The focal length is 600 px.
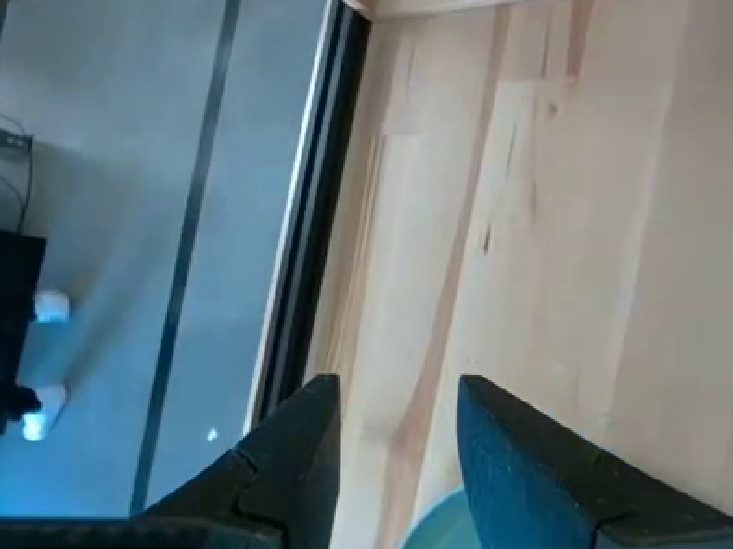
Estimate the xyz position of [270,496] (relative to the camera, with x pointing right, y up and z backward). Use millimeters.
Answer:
(-10, -23, -61)

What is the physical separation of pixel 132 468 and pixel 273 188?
0.995 meters

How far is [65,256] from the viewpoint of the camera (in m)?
2.284

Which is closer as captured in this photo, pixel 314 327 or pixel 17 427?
pixel 314 327

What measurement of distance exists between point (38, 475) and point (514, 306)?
2.417m

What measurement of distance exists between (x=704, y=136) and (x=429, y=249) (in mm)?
141

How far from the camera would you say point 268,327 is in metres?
0.385

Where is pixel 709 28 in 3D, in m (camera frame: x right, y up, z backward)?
(0.151, 0.108, -0.270)

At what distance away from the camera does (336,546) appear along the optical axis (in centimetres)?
34.7

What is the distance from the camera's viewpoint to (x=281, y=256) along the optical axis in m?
0.388

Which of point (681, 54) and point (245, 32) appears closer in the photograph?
point (681, 54)

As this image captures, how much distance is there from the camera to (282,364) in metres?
0.374

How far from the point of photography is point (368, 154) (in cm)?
37.4

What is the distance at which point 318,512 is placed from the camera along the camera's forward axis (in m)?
0.074

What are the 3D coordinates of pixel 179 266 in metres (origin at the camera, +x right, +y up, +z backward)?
(-0.580, 0.025, -1.847)

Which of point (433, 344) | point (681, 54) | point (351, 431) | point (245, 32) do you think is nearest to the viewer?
point (681, 54)

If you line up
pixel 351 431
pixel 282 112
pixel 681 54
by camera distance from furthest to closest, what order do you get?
pixel 282 112, pixel 351 431, pixel 681 54

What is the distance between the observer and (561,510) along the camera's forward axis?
6.6 centimetres

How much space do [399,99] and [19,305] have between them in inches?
94.73

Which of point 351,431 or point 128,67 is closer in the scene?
point 351,431

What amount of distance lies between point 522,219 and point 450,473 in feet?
0.450

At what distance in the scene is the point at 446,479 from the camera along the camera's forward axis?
12.31 inches

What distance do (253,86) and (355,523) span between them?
161.2cm
